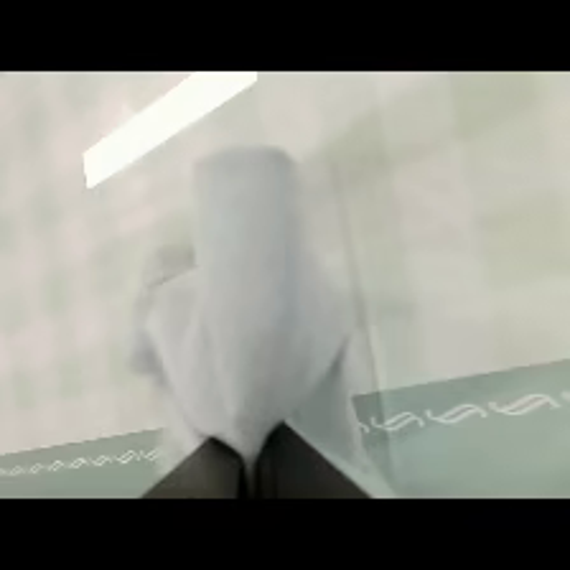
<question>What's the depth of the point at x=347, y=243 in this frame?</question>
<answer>Around 13.1 in.</answer>
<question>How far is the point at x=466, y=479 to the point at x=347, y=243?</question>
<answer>Around 5.5 in.</answer>
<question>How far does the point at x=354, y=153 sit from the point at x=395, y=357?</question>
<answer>Around 4.5 in.</answer>
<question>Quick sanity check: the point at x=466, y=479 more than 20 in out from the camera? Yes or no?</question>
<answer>No.</answer>
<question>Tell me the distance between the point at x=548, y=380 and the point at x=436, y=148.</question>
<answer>Around 4.9 in.</answer>
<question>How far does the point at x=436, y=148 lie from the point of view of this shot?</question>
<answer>Around 11.6 in.</answer>
